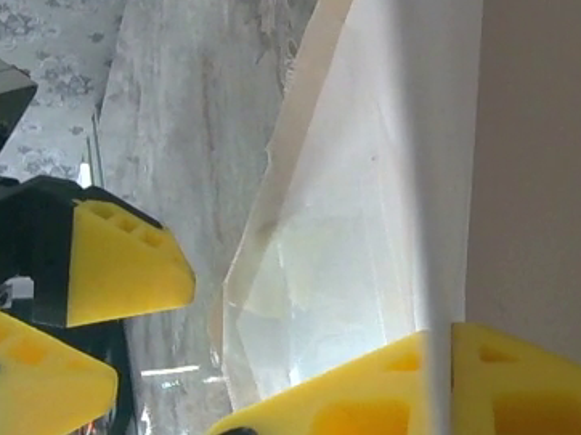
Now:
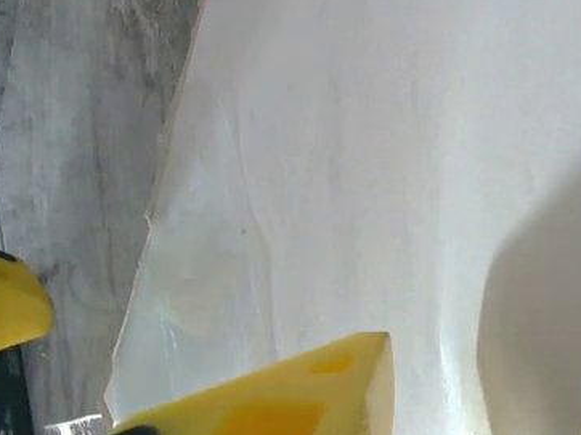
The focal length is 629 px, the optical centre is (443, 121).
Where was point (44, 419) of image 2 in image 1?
[142, 361]
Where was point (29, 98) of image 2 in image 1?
[138, 67]
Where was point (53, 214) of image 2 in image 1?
[159, 171]
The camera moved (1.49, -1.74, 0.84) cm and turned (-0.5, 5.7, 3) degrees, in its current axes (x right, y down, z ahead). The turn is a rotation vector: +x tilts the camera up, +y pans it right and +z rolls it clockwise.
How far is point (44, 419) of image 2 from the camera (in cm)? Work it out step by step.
Same point in image 1: (142, 361)
Lens distortion: too large to triangulate
Depth by eye ≈ 36.9 cm
